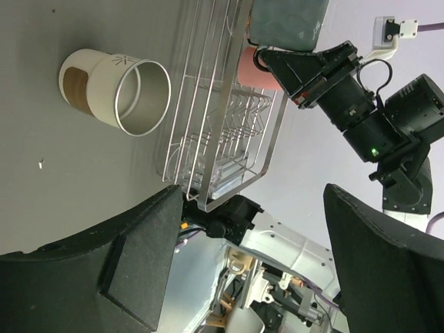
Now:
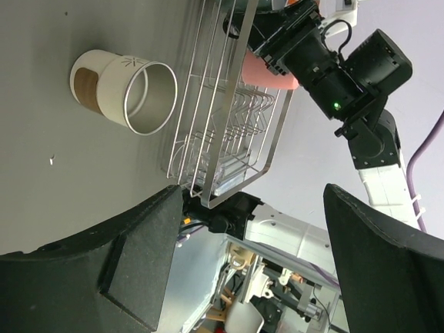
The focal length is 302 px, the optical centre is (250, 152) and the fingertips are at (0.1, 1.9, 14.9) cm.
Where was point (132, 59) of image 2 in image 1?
[123, 58]
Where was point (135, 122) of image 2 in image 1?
[127, 123]
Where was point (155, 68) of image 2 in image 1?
[147, 67]
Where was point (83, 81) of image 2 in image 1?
[72, 81]
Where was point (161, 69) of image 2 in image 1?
[154, 68]
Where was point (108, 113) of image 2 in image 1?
[98, 114]
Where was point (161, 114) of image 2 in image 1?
[155, 114]
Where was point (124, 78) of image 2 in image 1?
[114, 76]
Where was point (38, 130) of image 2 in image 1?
[26, 132]
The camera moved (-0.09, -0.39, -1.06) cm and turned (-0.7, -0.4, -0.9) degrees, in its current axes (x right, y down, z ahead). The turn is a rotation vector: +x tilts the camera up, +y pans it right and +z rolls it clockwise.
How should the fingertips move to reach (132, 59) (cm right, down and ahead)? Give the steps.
In image 1: (123, 58)
Lens distortion: small
Corrected for the turn = (123, 58) rotated by (0.7, 0.4, 0.9) degrees = (127, 52)
Parallax in y = 52 - 59 = -7 px, too small to triangulate
Depth ≈ 29.2 cm
Right of the camera = (x - centre x) * depth / focal length = (132 - 250) * 29.2 / 302 = -11.4 cm
Down from the camera = (y - centre y) * depth / focal length = (59 - 152) * 29.2 / 302 = -9.0 cm
From the fingertips = (right, down, depth) - fingertips = (-11.4, -9.0, 29.2) - (0.1, 1.9, 14.9) = (-11.5, -10.9, 14.3) cm
Would the fingertips close on that exact spot? no
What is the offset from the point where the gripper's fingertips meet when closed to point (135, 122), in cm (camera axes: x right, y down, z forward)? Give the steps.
In image 1: (127, 123)
Lens distortion: small
Corrected for the turn = (127, 123) rotated by (0.7, 0.4, 0.9) degrees = (130, 117)
Parallax in x = 130 - 135 = -5 px, too small to triangulate
Depth ≈ 32.8 cm
Right of the camera = (x - centre x) * depth / focal length = (135 - 250) * 32.8 / 302 = -12.5 cm
Down from the camera = (y - centre y) * depth / focal length = (122 - 152) * 32.8 / 302 = -3.3 cm
From the fingertips = (right, down, depth) - fingertips = (-12.5, -3.3, 32.8) - (0.1, 1.9, 14.9) = (-12.6, -5.2, 17.9) cm
Would the fingertips close on that exact spot? no
